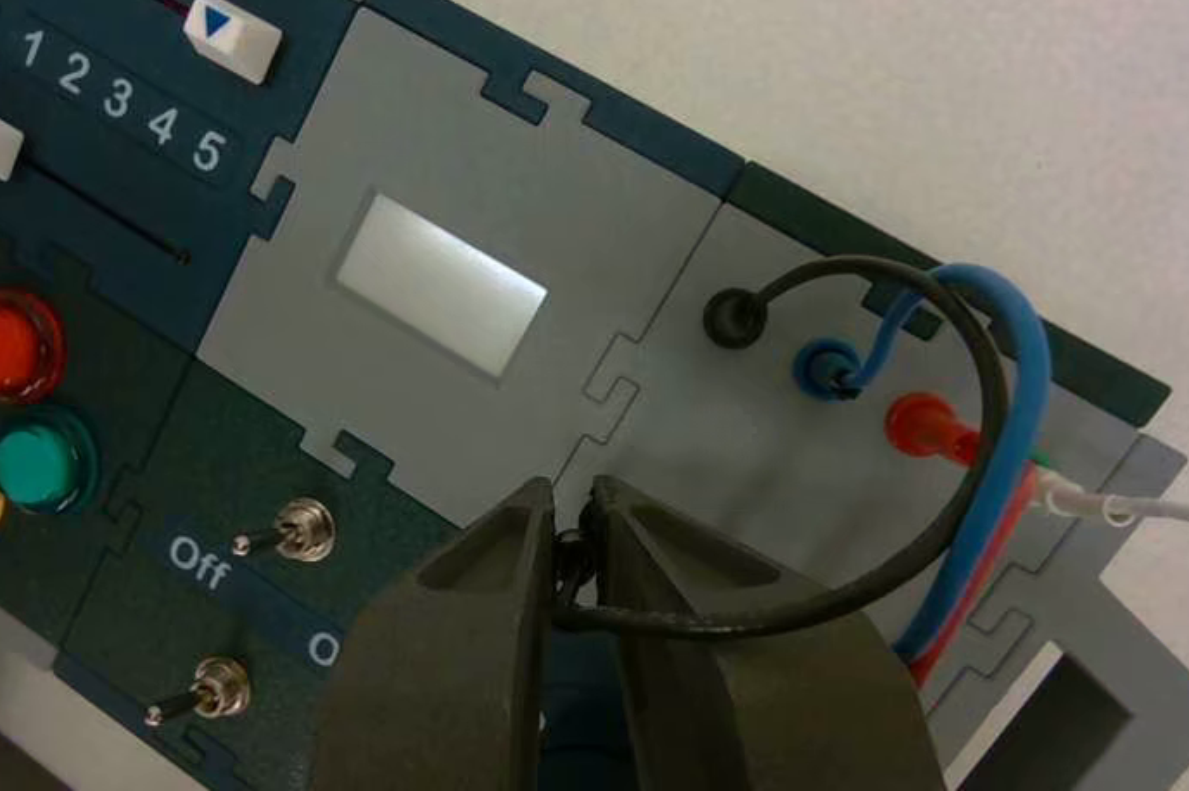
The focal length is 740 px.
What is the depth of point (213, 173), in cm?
18.8
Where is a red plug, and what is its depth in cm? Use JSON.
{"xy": [927, 432], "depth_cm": 15.5}
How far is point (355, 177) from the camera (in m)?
0.181
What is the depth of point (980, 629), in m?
0.161
